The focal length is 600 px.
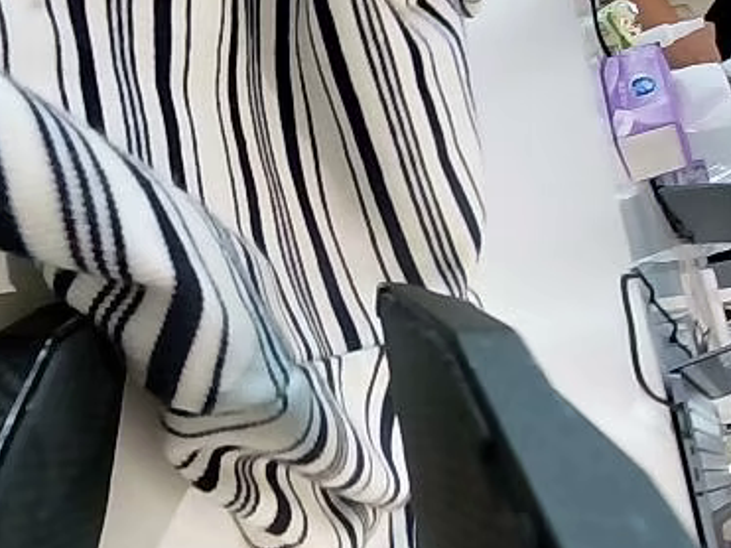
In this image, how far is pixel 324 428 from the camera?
0.113m

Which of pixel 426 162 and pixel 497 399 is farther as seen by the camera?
pixel 426 162

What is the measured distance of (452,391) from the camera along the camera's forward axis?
7.1 centimetres

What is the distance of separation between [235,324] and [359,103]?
0.082 metres

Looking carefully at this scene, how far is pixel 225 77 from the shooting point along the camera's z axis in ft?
0.426

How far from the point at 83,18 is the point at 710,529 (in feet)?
2.143

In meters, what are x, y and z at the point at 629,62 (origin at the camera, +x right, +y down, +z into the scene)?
(0.311, -0.255, 0.778)

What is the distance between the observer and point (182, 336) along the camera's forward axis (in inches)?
3.03

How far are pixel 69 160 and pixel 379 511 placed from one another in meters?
0.114

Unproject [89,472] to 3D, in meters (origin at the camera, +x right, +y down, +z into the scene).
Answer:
(-0.035, 0.025, 0.072)

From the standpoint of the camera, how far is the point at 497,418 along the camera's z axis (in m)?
0.065

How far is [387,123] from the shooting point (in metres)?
0.150

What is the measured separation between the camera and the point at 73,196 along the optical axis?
0.218ft

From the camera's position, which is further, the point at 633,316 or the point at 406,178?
the point at 633,316

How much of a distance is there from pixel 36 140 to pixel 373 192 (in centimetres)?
9.9

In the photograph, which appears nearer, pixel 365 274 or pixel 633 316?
pixel 365 274

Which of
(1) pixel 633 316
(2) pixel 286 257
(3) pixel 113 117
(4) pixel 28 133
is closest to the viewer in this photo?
(4) pixel 28 133

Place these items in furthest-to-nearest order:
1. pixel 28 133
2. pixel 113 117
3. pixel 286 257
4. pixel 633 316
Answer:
pixel 633 316, pixel 286 257, pixel 113 117, pixel 28 133

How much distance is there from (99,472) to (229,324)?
0.026m

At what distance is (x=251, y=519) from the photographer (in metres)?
0.113

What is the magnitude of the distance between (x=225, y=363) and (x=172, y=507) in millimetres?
36

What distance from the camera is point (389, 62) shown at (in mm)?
146

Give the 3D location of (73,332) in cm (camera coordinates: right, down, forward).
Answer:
(-3.6, 0.7, 6.9)
